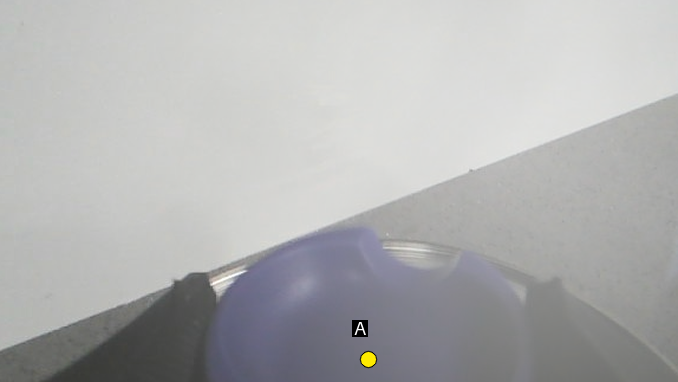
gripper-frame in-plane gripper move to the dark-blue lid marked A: 0.1 centimeters to the left / 0.5 centimeters down
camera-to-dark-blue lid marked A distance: 11.2 centimeters
